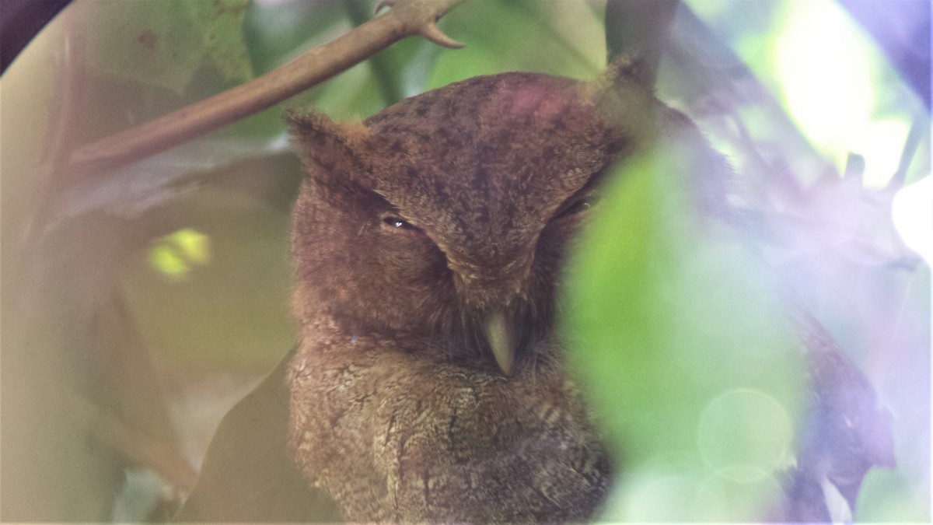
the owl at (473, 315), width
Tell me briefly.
Probably around 93 millimeters.
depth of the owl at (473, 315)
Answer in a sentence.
I'd say 116 millimeters.
